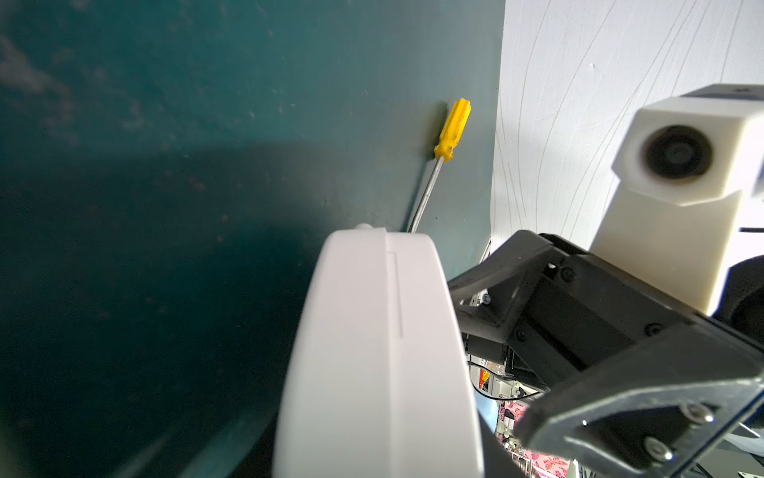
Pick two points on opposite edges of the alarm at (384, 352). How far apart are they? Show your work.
Physical size ≈ 4.0 cm
Endpoints: (292, 352), (464, 352)
Apparent size = 464 - 292 = 172 px
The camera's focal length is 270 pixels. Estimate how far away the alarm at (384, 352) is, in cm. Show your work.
Depth = focal length × physical size / apparent size = 270 × 4.0 / 172 = 6.3 cm
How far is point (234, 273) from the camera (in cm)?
8.4
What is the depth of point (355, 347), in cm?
6.1
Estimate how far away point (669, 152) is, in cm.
10.9
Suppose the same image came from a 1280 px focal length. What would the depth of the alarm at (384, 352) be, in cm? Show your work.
Depth = focal length × physical size / apparent size = 1280 × 4.0 / 172 = 29.8 cm
